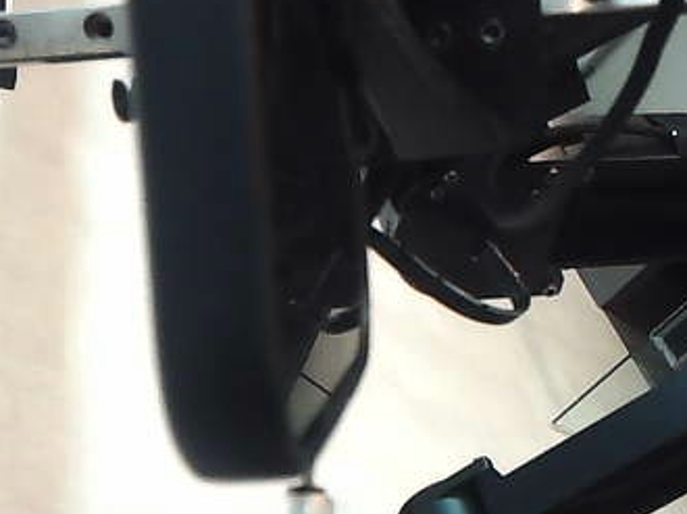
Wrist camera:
Question: With the point at (567,204) as zero, what's the depth of the point at (398,377)?
[A] 7.0 ft
[B] 3.8 ft
Answer: [A]

Question: Does the camera see the point at (417,452) at a greater distance than the point at (109,331)?
[A] Yes
[B] No
Answer: [A]

Question: Are the camera and the point at (7,157) separated by more than 4 ft?
[A] No
[B] Yes
Answer: [B]

Question: If I'm looking through this camera, how far away is the point at (40,209)?
[A] 2.2 ft
[B] 6.7 ft
[C] 3.8 ft
Answer: [B]

Question: What is the depth value of the point at (136,273)?
[A] 30.1 ft
[B] 6.8 ft
[C] 11.2 ft
[D] 18.4 ft
Answer: [B]

Question: How far do you reckon the point at (136,273) is from the point at (109,331)?
[A] 2.1 ft
[B] 0.7 ft
[C] 1.3 ft
Answer: [B]

Question: How far apart, point to point, are the point at (40,209) and the point at (398,377)?
[A] 3.2 ft
[B] 1.8 ft
Answer: [A]

Question: What's the distance between the point at (567,204) and the point at (417,452)?
[A] 3.8 ft
[B] 6.5 ft
Answer: [B]

